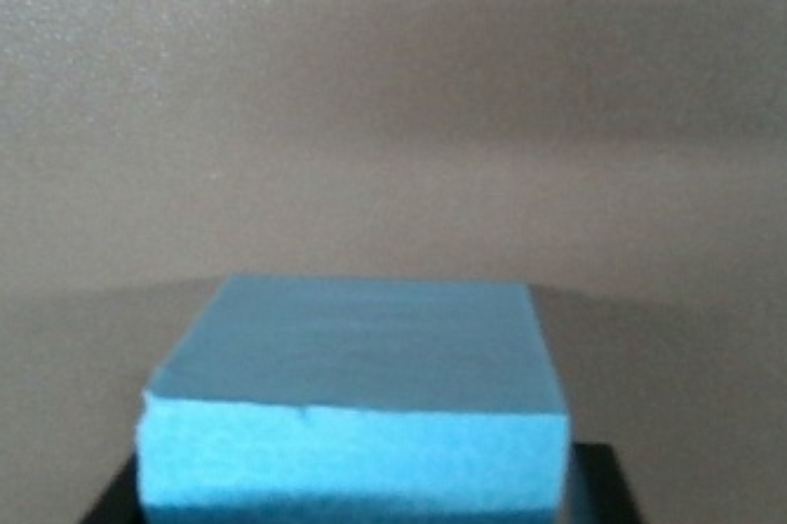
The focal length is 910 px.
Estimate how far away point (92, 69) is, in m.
0.172
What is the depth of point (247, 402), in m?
0.115
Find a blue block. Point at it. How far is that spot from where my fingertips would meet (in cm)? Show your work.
Where the fingertips would meet: at (377, 516), depth ≈ 16.4 cm
Blue block: at (351, 442), depth ≈ 11.4 cm
Ahead = object depth − fingertip depth = 11.4 − 16.4 = -5.0 cm
Right of the fingertips ≈ 0.0 cm
Down from the fingertips ≈ -2.8 cm
Total distance = √(ahead² + right² + down²) = √((-5.0)² + 0.0² + (-2.8)²) = 5.7 cm
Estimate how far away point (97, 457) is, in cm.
18.3
